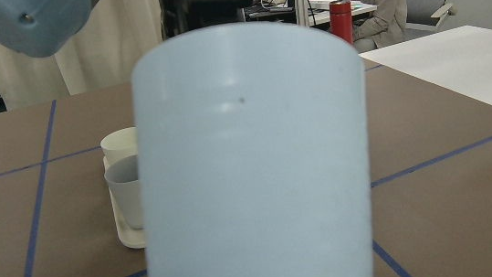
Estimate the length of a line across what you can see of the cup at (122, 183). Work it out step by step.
Real span ≈ 8.5 cm
Endpoints: (120, 160), (126, 221)
Span in pixels = √((126 − 120)² + (221 − 160)²) = 61 px
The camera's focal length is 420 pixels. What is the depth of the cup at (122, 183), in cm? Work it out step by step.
Distance = focal length × real span ÷ span in pixels = 420 × 8.5 ÷ 61 = 58.5 cm
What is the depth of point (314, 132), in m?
0.132
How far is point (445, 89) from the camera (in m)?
0.874
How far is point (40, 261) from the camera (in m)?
0.555
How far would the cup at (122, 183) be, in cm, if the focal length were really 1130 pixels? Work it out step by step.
Distance = focal length × real span ÷ span in pixels = 1130 × 8.5 ÷ 61 = 157.5 cm
